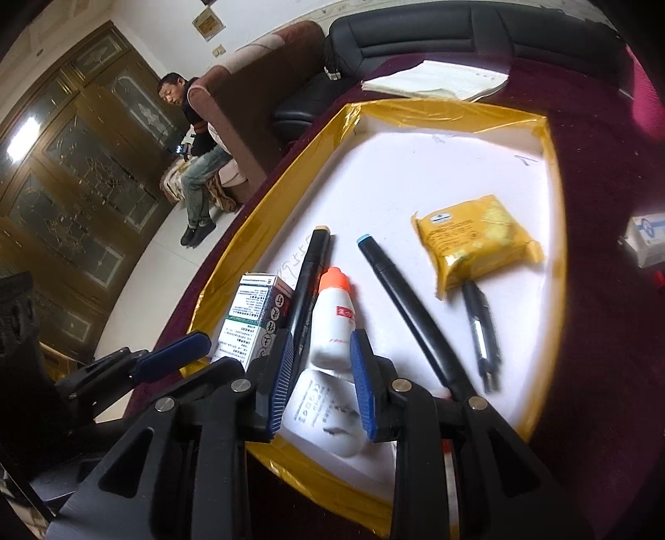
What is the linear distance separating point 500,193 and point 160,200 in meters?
3.073

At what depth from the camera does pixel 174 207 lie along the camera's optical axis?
2487mm

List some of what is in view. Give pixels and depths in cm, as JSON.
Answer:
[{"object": "white glue bottle", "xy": [335, 320], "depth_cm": 14.2}, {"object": "pen", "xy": [480, 328], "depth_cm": 11.9}]

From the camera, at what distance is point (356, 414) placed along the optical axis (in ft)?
0.365

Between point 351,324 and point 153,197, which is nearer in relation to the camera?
point 351,324

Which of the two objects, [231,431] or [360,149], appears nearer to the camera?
[231,431]

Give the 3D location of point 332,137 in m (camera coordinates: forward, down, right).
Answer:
(0.245, -0.144, 0.013)

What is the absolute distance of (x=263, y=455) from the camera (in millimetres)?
104

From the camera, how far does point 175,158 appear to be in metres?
2.380

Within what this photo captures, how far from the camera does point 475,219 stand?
136 mm

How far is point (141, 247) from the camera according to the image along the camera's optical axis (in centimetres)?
233.0

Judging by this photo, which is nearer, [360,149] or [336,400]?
[336,400]

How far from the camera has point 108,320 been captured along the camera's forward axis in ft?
6.797

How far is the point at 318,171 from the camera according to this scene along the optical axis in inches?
9.68

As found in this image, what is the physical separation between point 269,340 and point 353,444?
3.24 inches

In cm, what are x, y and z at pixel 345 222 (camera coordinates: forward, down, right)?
(21.1, -4.3, 2.1)

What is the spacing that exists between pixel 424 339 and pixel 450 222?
2.87 inches

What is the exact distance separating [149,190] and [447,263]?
3.039 metres
